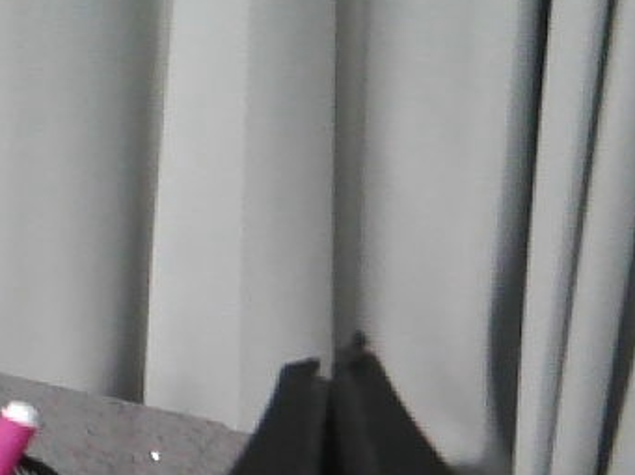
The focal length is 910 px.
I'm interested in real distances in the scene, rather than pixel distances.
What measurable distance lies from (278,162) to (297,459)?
44.7 cm

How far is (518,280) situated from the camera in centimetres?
56.3

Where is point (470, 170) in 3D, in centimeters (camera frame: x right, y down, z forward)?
(9.2, -4.0, 54.3)

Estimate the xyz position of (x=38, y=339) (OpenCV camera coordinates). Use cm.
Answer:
(-18.6, 6.8, 61.8)

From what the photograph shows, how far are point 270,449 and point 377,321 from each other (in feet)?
1.67

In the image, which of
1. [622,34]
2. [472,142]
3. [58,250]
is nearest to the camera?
[622,34]

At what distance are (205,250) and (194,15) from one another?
0.469 ft

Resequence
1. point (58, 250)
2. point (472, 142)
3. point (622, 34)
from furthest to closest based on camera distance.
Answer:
1. point (58, 250)
2. point (472, 142)
3. point (622, 34)

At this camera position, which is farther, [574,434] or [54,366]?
[54,366]

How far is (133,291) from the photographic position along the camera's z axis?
2.017 feet

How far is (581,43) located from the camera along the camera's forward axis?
0.49m

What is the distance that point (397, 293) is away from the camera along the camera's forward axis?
0.58 m

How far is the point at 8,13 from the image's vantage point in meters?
0.54

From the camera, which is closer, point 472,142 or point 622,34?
point 622,34

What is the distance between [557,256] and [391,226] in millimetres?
104

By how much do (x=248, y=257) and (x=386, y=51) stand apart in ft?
0.49

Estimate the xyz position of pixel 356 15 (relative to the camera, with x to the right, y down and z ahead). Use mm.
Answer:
(23, -133, 540)

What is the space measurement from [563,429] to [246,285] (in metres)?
0.21

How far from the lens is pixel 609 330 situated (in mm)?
543

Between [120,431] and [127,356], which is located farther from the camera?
[127,356]

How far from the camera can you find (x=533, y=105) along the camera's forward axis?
0.53m

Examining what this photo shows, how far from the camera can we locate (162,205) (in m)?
0.57

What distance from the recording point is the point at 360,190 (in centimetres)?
57.3
